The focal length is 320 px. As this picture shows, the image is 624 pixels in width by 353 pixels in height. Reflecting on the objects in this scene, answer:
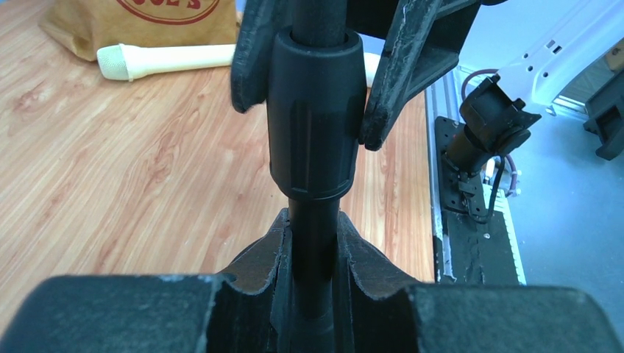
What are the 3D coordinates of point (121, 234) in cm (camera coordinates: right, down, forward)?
(-20.7, 5.8, 33.3)

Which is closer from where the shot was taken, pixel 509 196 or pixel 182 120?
pixel 182 120

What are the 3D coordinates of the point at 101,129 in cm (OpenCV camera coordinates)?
(-27.3, -6.4, 39.9)

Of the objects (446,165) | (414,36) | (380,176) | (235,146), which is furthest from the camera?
(446,165)

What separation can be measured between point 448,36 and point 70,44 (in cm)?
52.5

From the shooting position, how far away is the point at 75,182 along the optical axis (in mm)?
352

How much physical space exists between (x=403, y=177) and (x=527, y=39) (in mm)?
451

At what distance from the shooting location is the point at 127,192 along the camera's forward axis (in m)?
0.361

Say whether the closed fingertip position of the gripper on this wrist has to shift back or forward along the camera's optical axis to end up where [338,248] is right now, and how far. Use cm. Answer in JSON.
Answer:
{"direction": "back", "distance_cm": 4.5}

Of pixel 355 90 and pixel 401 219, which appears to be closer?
pixel 355 90

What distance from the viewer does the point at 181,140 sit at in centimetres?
42.0

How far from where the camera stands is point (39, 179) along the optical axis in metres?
0.344

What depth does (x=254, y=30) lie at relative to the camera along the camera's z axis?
0.073 metres

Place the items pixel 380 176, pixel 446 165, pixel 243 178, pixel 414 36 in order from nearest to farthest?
pixel 414 36, pixel 243 178, pixel 380 176, pixel 446 165

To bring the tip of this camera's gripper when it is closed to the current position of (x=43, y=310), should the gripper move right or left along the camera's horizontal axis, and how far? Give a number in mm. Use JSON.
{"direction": "left", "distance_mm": 26}

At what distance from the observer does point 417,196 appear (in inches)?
18.36

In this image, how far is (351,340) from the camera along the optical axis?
7.1 cm

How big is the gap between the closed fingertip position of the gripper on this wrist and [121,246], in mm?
273

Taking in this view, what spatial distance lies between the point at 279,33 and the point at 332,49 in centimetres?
1.3

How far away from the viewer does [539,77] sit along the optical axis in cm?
37.0

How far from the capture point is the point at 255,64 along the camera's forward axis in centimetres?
7.4

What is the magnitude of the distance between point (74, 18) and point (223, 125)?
0.830ft

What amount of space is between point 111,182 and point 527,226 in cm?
57.5

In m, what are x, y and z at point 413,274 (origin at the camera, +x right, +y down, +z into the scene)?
(0.118, 0.118, 0.392)

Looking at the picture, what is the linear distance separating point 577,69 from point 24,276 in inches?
23.82

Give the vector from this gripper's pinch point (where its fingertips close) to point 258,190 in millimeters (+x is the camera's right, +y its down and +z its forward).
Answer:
(-74, -4, 256)

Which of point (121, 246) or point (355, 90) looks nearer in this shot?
point (355, 90)
